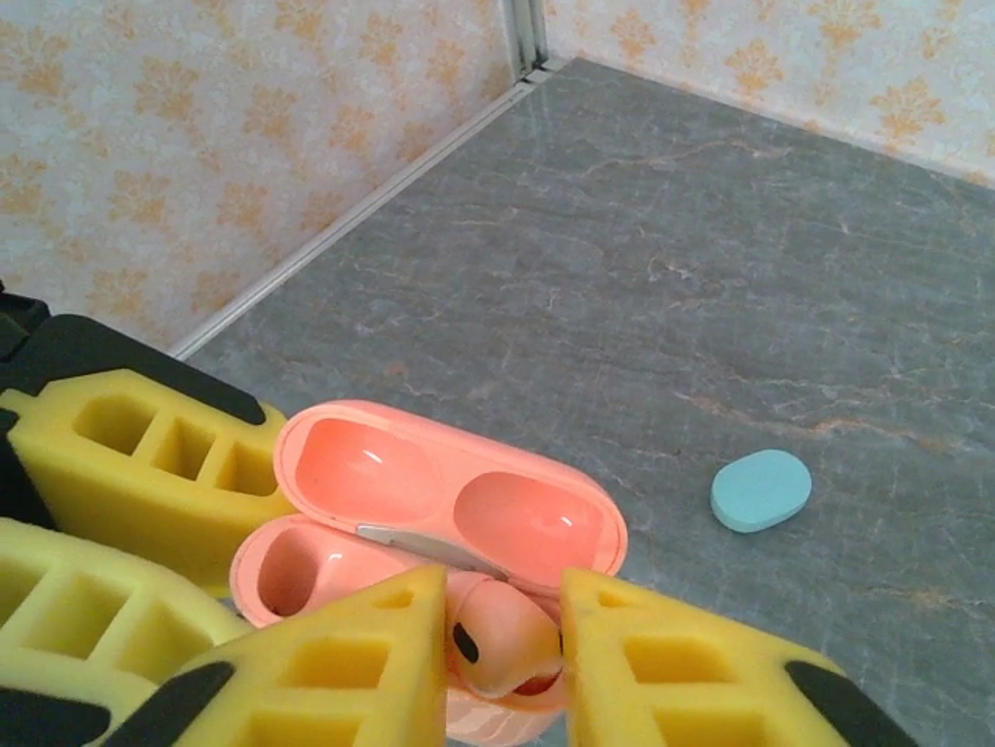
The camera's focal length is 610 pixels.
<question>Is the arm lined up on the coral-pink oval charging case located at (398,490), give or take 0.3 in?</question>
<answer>Nope.</answer>
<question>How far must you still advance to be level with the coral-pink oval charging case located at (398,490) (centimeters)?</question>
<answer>About 1.5 cm, forward only.</answer>
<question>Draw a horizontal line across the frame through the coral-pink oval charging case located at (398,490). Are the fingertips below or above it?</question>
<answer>In the frame, the fingertips are below the coral-pink oval charging case located at (398,490).</answer>
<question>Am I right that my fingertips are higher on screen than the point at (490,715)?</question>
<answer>Yep.</answer>
